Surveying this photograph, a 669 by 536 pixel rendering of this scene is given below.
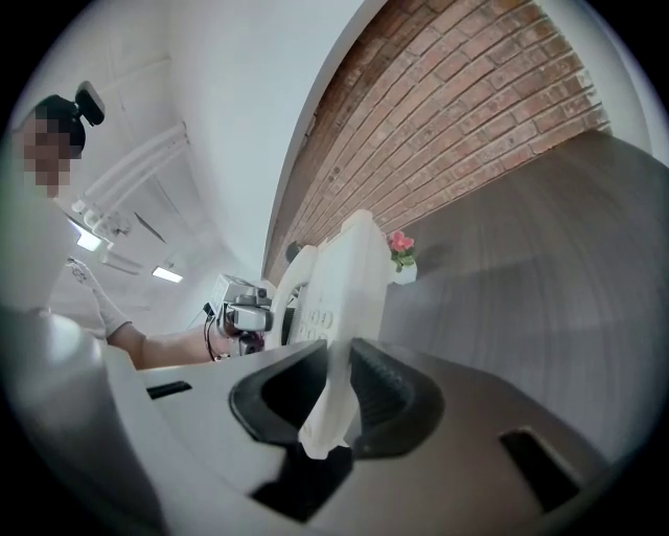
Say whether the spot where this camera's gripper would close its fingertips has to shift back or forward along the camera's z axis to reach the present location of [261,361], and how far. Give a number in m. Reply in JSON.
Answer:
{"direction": "back", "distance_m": 0.040}

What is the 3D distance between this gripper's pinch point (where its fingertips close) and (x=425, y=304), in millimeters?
306

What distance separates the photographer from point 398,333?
332 millimetres

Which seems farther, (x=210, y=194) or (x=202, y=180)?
(x=210, y=194)

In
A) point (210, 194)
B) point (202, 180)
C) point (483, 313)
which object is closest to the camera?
point (483, 313)

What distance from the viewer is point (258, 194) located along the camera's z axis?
1038mm

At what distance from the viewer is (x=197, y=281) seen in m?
3.371

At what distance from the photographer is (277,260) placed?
7.694ft

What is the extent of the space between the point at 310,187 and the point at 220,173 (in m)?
0.989

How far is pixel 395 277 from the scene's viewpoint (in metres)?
0.432

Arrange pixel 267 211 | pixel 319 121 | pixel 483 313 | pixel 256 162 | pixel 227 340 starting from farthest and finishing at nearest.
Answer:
1. pixel 267 211
2. pixel 256 162
3. pixel 319 121
4. pixel 227 340
5. pixel 483 313

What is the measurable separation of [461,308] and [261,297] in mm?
381

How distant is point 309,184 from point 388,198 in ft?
1.622

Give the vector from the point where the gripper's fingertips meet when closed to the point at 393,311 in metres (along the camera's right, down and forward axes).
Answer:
(0.152, 0.077, 0.291)

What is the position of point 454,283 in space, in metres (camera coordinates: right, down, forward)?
(0.252, 0.045, 0.300)

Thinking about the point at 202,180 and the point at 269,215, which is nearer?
the point at 269,215

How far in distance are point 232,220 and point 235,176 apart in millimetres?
995

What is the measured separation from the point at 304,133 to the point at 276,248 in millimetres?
1642

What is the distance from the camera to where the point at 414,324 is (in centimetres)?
31.5

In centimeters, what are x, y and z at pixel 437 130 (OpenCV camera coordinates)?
(33.6, -45.3, 39.2)

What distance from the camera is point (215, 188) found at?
142.0 centimetres

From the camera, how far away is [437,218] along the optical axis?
0.549 metres

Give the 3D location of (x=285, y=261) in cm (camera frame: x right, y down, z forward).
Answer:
(-74.9, -2.2, 215.8)

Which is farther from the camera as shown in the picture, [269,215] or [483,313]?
[269,215]

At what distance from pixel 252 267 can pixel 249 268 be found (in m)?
0.638

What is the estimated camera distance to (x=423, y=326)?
293 mm

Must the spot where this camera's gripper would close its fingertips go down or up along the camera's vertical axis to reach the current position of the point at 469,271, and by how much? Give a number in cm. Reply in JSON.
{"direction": "up", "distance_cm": 3.4}
